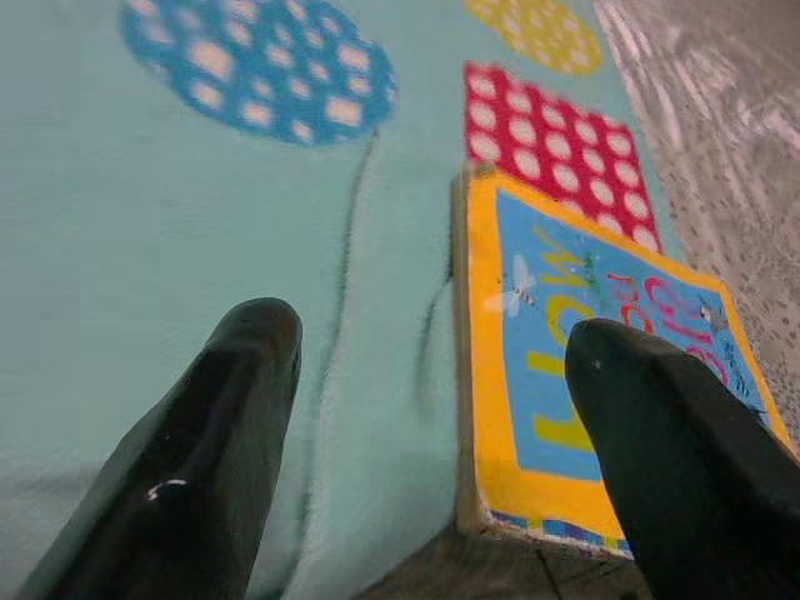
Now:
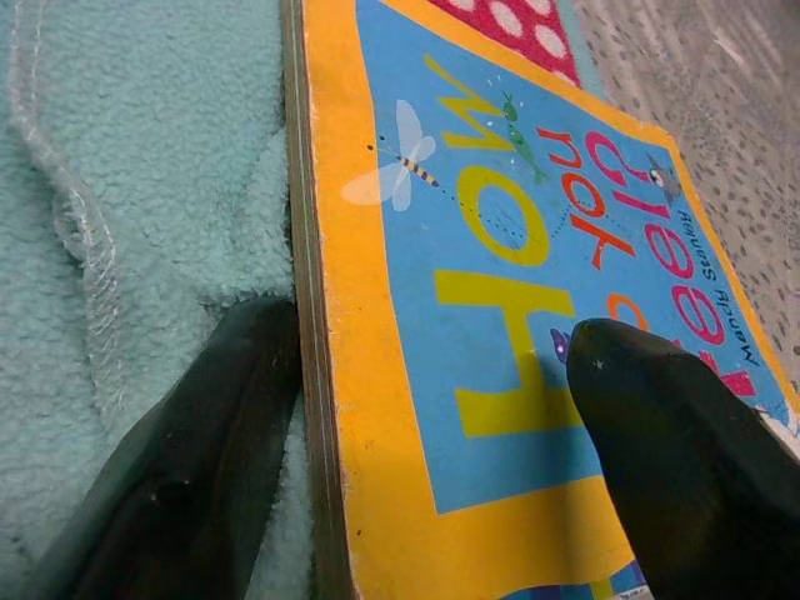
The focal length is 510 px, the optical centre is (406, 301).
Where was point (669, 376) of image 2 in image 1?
on the gripper
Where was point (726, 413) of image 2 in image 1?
on the gripper
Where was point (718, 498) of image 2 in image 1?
on the gripper
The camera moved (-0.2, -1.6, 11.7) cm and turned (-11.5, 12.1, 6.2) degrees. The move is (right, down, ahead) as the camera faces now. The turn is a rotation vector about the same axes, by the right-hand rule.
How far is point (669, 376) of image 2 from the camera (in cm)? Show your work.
In image 1: it moves with the camera, so can't triangulate
Estimated depth ≈ 7.2 cm
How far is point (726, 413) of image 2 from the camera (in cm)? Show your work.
In image 1: it moves with the camera, so can't triangulate
Estimated depth ≈ 6.5 cm
